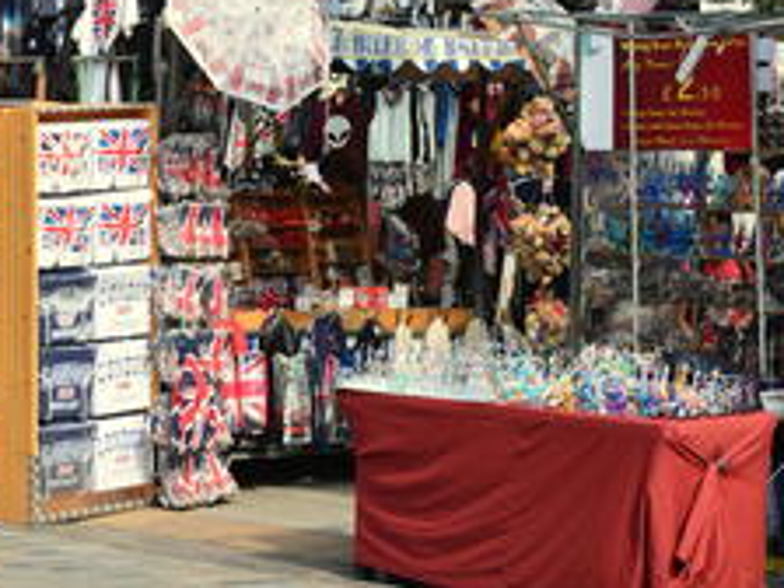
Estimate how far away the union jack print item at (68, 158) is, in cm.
1411.7
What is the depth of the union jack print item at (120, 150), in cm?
1439.8
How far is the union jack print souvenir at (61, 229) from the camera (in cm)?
1406.2
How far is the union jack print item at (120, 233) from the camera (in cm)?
1433.2
